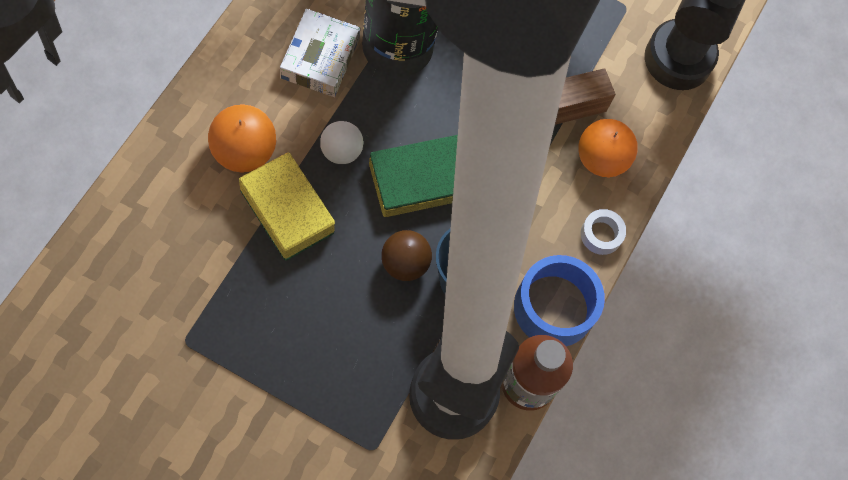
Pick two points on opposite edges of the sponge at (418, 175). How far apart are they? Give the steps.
True size ≈ 7.7 cm
Opposite edges: (412, 144), (425, 208)
Apparent size = √((425 − 412)² + (208 − 144)²) = 65 px
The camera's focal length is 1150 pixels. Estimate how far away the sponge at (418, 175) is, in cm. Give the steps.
Depth = focal length × true size ÷ apparent size = 1150 × 7.7 ÷ 65 = 136.2 cm
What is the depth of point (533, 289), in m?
1.315
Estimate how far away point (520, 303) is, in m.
1.267
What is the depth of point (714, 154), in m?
2.452
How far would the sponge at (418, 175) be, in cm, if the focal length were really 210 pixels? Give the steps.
Depth = focal length × true size ÷ apparent size = 210 × 7.7 ÷ 65 = 24.9 cm
